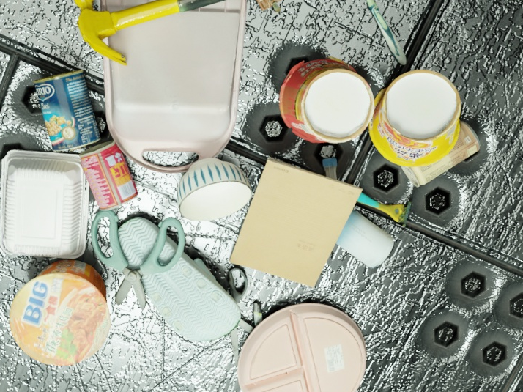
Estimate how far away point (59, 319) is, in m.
1.006
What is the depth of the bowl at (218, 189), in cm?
104.8
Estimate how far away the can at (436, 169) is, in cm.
107.5
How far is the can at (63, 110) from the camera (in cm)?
101.4
